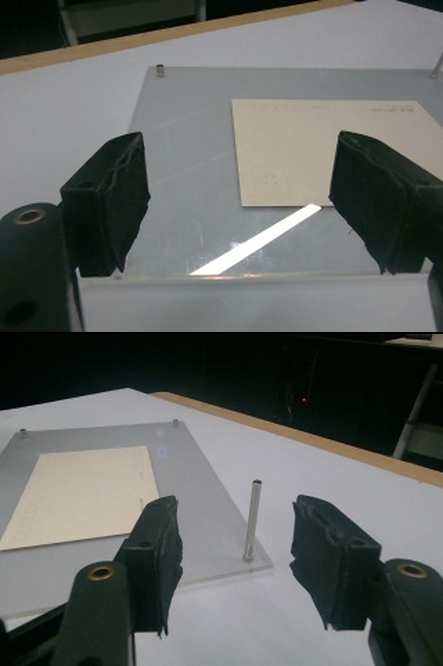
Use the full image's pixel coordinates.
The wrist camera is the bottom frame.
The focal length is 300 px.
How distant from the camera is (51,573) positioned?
8.28 inches

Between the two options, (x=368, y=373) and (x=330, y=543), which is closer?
(x=330, y=543)

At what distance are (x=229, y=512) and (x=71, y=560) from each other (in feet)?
0.467

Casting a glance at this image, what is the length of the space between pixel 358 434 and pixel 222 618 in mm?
1729

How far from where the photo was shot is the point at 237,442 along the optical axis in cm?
43.7

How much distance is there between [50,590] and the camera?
0.199 metres

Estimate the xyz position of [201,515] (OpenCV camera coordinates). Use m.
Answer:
(-0.019, 0.015, 0.281)

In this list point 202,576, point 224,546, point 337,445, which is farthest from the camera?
point 337,445

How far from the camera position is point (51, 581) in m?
0.206

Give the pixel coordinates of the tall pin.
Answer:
[254,519]

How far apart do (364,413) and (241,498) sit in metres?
1.591

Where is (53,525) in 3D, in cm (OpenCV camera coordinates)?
(-14.6, 2.2, 25.5)

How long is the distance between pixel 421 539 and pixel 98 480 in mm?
321

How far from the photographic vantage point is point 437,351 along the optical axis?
86.6 centimetres

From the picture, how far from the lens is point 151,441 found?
422 millimetres

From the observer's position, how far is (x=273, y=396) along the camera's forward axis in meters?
1.561

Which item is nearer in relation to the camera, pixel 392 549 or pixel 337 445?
pixel 392 549

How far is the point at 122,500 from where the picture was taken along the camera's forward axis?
0.294 m
